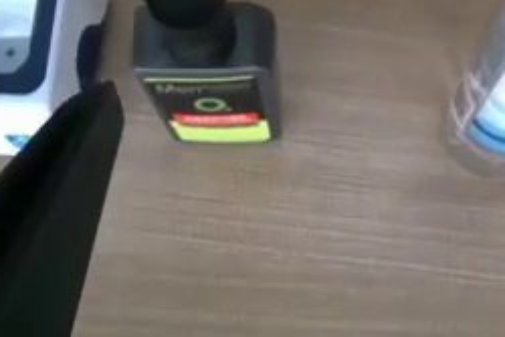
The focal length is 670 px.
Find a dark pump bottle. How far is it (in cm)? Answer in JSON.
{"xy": [203, 35], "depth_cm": 26.9}
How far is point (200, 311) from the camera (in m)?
0.359
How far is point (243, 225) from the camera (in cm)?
37.6
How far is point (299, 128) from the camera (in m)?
0.398
